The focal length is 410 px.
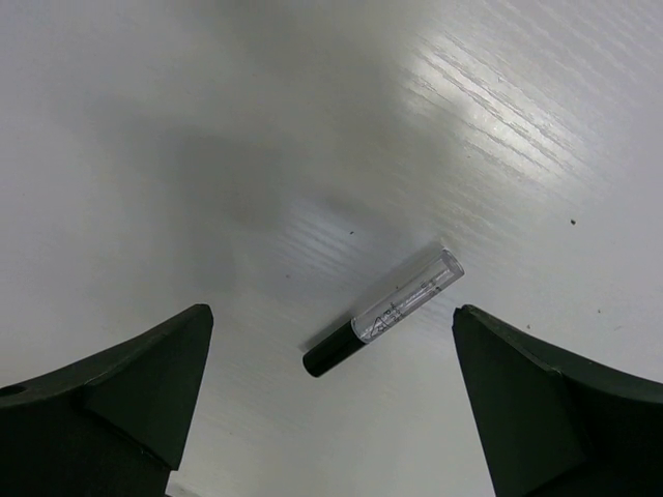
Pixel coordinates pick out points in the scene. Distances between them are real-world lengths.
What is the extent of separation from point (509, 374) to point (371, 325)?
9.0 centimetres

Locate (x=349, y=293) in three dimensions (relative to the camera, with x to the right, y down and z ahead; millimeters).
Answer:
(5, 19, 195)

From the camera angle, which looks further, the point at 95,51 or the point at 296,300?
the point at 296,300

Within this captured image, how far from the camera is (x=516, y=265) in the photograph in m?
0.181

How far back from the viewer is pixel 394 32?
14.6 cm

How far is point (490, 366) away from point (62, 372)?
0.106 m

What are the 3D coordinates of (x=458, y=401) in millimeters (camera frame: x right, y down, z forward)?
(64, 80, 219)

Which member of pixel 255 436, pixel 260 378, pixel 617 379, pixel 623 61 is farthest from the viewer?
pixel 255 436

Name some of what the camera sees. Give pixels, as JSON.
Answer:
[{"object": "black-capped clear tube", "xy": [392, 314]}]

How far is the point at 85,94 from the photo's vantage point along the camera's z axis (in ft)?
0.536

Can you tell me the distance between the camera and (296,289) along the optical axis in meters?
0.196

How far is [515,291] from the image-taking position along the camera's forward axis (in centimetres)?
18.7

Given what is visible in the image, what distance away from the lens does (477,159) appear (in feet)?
0.534

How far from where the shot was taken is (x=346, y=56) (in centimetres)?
15.0

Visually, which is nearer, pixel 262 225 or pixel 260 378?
pixel 262 225

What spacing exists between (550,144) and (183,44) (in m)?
0.146

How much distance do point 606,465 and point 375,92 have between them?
134 millimetres

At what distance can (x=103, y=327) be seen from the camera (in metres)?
0.216
